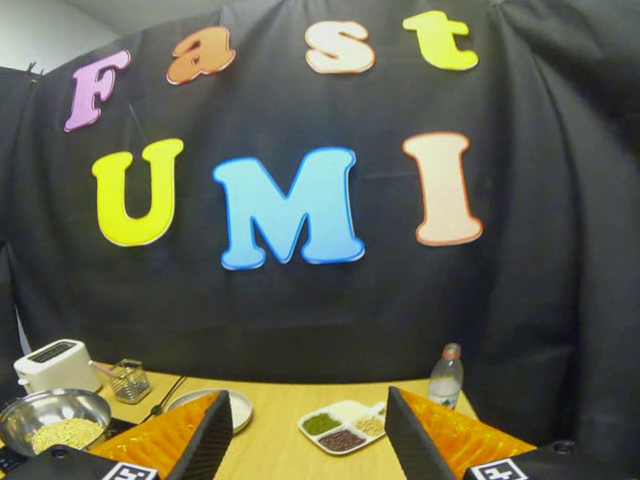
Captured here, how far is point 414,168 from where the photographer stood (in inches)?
29.22

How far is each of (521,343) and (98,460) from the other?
2.939ft

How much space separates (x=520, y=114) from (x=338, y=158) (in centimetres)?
53.0

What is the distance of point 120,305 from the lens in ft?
2.676

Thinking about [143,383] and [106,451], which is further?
[143,383]

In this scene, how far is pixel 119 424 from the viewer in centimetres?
44.5

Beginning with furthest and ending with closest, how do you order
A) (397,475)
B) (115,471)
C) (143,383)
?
(143,383) → (397,475) → (115,471)

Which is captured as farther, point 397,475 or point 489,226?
point 489,226

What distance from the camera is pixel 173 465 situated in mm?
67

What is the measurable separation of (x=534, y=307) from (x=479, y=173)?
411 millimetres

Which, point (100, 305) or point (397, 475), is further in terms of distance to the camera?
point (100, 305)

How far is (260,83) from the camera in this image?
2.493 ft

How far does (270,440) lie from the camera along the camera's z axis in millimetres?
513

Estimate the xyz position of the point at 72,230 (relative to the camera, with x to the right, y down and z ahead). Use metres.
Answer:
(-0.801, -0.050, 0.819)

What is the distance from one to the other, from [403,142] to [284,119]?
0.301 meters

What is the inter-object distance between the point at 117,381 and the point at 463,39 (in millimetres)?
1451

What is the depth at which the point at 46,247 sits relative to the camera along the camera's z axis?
2.716 ft

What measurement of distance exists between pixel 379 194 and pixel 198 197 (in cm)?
45.5

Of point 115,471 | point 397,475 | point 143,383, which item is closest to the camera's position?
point 115,471

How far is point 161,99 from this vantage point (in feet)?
2.555

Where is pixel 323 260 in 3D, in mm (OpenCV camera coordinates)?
(7, 54, 767)

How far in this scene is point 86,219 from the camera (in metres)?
0.813

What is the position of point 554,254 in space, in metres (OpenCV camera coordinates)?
(0.607, 0.028, 0.671)
